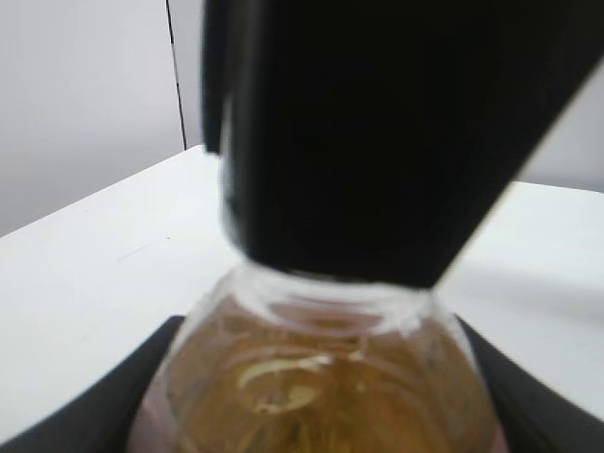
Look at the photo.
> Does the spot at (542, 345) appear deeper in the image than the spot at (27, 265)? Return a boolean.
false
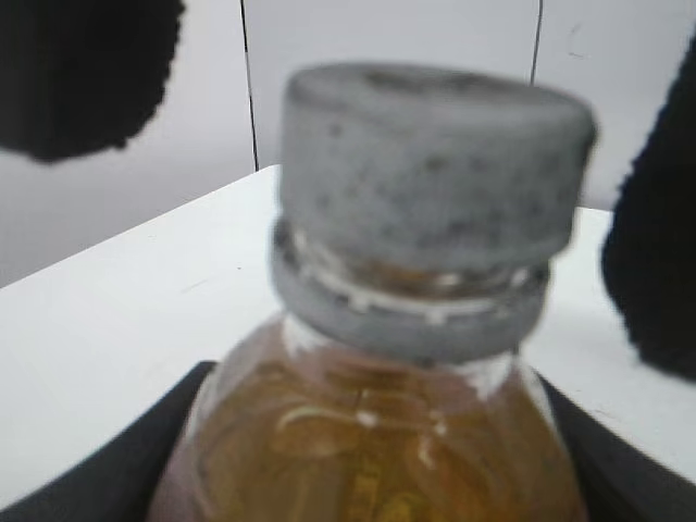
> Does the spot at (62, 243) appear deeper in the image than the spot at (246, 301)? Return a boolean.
true
